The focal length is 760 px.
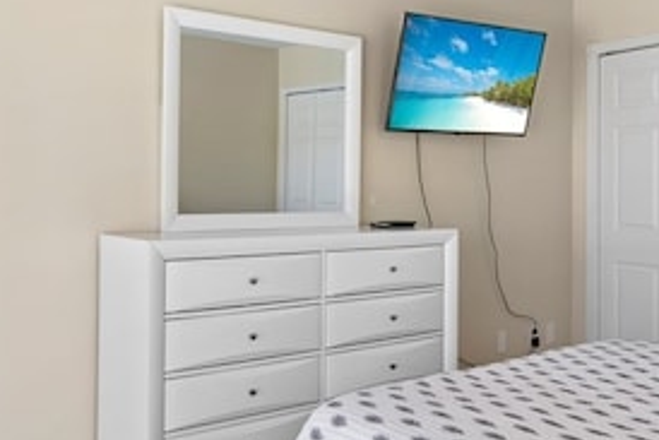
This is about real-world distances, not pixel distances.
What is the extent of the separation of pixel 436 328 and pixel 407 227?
1.71 feet

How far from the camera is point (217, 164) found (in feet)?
10.5

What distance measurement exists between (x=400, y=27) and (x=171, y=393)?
7.21ft

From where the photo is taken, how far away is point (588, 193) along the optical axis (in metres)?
4.71

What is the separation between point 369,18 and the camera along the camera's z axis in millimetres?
3744

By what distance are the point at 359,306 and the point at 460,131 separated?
1338mm

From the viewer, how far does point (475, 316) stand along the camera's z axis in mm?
4231

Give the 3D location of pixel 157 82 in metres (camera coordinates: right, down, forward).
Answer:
(-0.69, -0.55, 3.05)

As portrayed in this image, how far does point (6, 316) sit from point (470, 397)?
5.50ft

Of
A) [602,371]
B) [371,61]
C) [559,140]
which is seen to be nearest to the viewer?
[602,371]

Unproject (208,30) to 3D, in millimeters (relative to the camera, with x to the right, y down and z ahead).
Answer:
(-502, -781, 3149)

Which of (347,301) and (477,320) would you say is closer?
(347,301)

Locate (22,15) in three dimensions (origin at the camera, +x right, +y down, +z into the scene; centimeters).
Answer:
(-110, -73, 273)

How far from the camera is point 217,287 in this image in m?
2.67

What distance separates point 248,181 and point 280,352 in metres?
0.82

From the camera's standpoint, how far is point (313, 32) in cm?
349

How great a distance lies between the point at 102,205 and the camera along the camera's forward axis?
9.59 feet

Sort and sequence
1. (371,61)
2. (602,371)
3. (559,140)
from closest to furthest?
1. (602,371)
2. (371,61)
3. (559,140)

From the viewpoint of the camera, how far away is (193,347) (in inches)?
103

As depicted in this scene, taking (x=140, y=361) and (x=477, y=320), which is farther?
(x=477, y=320)

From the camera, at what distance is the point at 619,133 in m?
4.58

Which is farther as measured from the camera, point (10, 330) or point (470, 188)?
point (470, 188)

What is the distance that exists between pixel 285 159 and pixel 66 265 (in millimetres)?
1080
